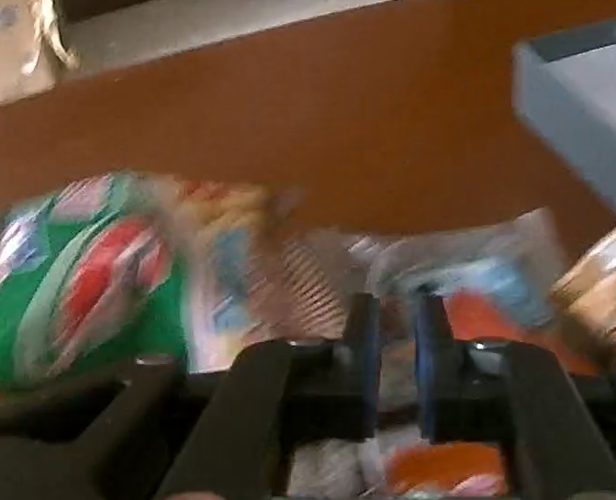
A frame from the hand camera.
[request] between the spot at (568, 137) and the spot at (200, 298) which is further from camera
[reply] the spot at (568, 137)
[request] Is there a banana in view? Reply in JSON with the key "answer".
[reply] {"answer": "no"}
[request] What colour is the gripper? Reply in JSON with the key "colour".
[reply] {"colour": "black"}
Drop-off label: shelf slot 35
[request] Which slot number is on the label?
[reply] Slot 35
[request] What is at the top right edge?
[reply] It is part of a grey-blue open box or tray.
[request] What distance is the brown table at (288, 95) from the camera at?
[reply] 14.7 inches
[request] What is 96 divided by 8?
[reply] It's 12
